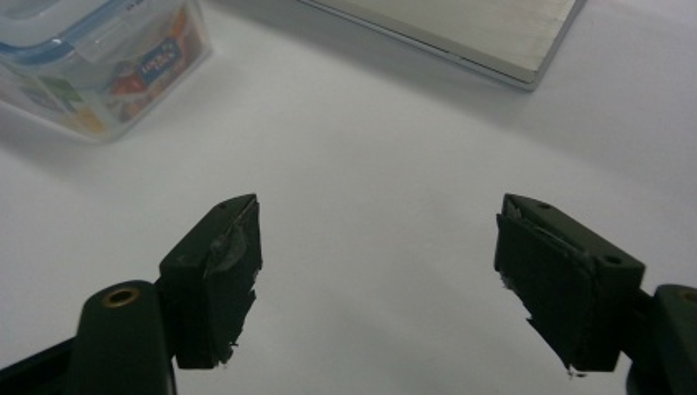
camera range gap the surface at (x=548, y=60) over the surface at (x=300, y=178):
1.7 in
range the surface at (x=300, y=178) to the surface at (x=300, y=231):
1.3 in
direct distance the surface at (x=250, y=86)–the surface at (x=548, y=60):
8.3 in
